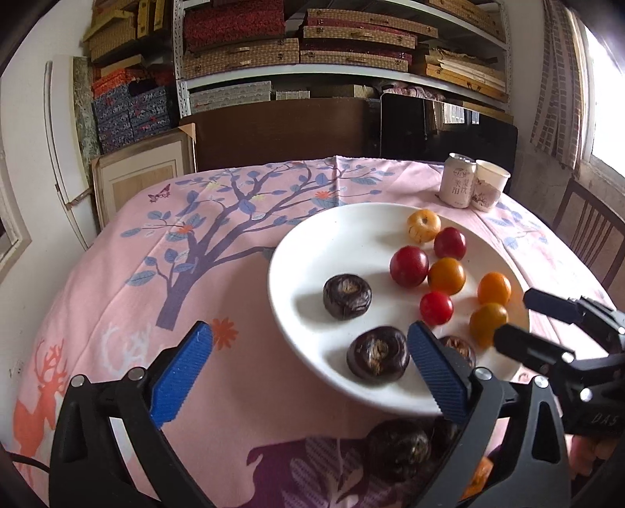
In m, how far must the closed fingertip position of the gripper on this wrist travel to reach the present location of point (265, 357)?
0.072

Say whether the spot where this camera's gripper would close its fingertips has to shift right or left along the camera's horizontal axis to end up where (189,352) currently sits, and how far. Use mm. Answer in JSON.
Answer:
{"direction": "left", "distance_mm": 50}

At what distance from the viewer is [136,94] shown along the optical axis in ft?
2.679

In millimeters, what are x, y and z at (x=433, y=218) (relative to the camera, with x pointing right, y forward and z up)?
(149, 258, 46)

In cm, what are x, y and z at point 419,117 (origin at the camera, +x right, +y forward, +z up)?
(51.9, 90.6, 65.5)

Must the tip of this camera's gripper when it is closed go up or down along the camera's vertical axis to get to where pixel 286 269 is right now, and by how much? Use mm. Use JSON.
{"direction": "up", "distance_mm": 23}

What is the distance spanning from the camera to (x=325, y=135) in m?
1.019

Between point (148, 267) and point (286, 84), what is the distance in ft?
3.712

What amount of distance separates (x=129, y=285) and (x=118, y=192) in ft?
3.601

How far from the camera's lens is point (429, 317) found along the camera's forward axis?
0.576 feet

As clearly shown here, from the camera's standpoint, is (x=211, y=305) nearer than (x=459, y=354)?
No

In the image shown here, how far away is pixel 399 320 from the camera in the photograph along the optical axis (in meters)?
0.192

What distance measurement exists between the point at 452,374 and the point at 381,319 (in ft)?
0.421

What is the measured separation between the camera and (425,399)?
123 mm

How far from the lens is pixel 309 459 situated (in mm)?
114

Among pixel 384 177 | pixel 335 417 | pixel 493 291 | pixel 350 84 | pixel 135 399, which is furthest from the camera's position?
pixel 350 84

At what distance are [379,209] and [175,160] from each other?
1.025 meters

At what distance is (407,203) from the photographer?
14.77 inches

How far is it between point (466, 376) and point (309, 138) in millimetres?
1129

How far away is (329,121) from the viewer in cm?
98.5

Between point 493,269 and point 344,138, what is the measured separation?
3.281 ft

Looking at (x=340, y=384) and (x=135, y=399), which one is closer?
(x=135, y=399)

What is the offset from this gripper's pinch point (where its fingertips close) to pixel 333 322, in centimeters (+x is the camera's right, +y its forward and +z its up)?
(2.0, 6.1, -1.9)

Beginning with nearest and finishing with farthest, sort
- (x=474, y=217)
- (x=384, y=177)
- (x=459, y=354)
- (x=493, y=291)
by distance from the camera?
1. (x=459, y=354)
2. (x=493, y=291)
3. (x=474, y=217)
4. (x=384, y=177)

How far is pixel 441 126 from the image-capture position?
926mm

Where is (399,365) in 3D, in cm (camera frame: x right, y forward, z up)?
(5.9, 13.8, -7.1)

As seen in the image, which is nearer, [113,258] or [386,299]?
[386,299]
